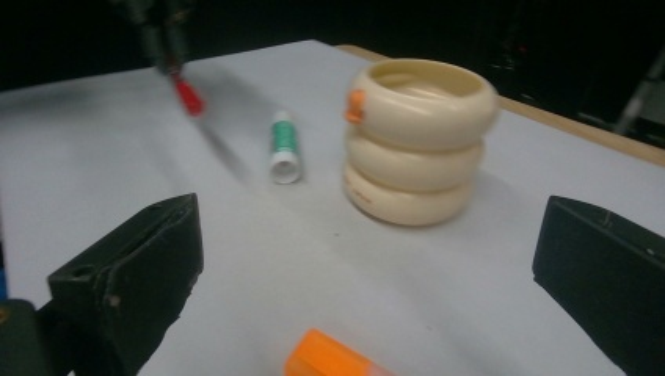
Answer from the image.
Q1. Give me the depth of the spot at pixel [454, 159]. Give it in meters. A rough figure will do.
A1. 0.22 m

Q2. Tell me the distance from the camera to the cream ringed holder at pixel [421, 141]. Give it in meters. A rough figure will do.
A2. 0.21 m

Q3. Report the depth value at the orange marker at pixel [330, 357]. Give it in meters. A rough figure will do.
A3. 0.16 m

